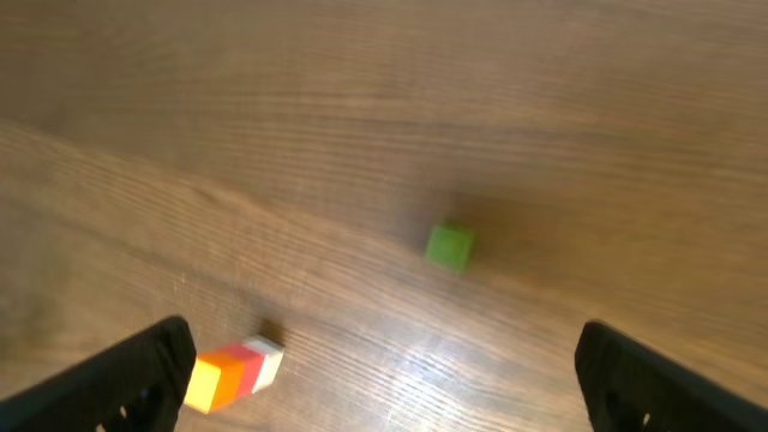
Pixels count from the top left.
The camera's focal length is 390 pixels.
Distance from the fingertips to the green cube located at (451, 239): 6.9 inches.
